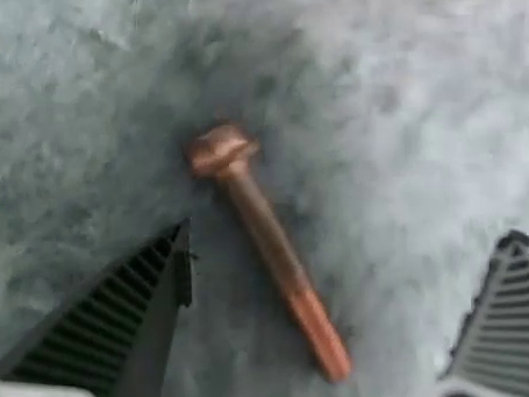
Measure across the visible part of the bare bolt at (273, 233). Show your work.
Real size: about 6.8 cm
Edges: (207, 131), (340, 336)
Apparent size = sqrt((340 - 207)^2 + (336 - 131)^2) = 244 px
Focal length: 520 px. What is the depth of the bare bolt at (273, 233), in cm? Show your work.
Depth = focal length * real size / apparent size = 520 * 6.8 / 244 = 14.5 cm
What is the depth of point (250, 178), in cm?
13.9
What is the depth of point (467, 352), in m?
0.09
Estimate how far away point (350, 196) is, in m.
0.15
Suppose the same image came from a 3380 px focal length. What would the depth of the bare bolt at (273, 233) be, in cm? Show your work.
Depth = focal length * real size / apparent size = 3380 * 6.8 / 244 = 94.2 cm
